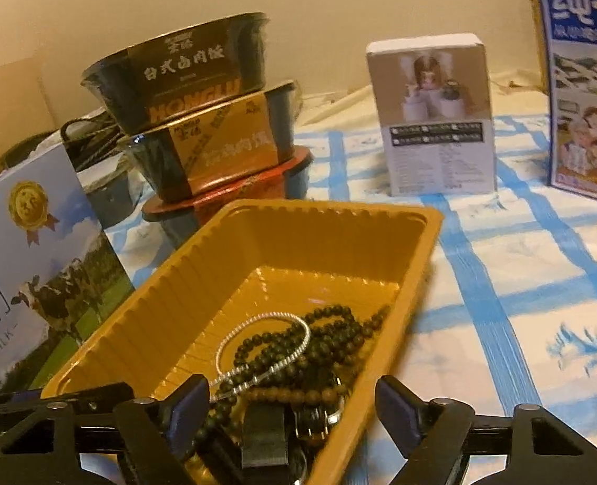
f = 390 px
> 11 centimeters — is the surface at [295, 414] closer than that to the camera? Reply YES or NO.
NO
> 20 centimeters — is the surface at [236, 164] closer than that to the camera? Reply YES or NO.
NO
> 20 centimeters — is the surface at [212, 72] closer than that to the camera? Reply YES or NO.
NO
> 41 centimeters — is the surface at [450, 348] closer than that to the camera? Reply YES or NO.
YES
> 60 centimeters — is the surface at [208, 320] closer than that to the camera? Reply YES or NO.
YES
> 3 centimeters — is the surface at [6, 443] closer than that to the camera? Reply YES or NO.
NO
